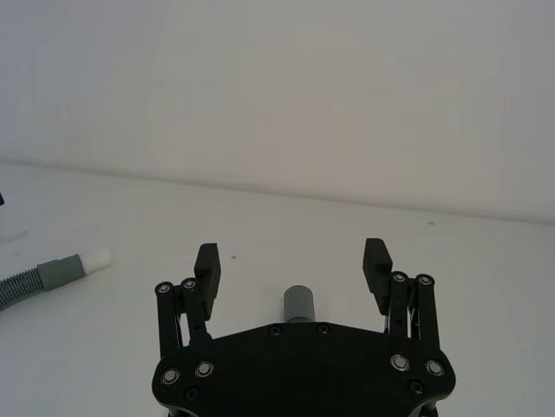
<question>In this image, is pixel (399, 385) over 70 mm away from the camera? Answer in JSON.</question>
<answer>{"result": true}</answer>
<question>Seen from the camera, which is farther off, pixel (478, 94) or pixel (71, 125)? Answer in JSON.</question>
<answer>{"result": "pixel (71, 125)"}</answer>
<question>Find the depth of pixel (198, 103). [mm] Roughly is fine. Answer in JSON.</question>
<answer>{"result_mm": 453}</answer>
